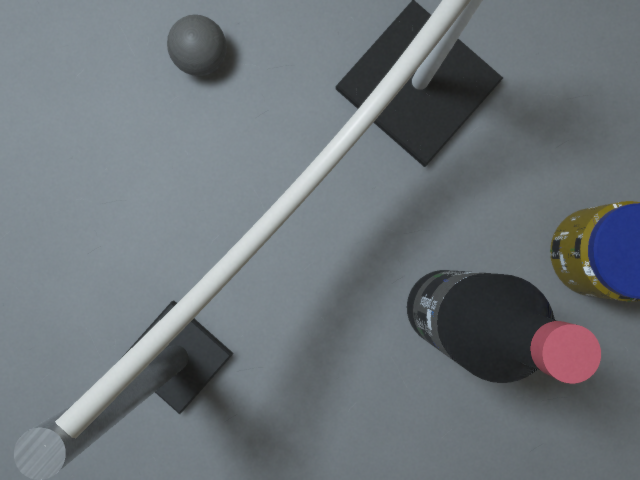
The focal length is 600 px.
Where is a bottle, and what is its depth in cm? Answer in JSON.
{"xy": [499, 327], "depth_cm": 37.5}
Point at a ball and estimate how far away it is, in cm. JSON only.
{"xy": [196, 45], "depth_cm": 56.0}
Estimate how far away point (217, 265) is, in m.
0.38
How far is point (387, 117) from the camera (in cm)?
60.0
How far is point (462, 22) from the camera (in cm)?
43.1
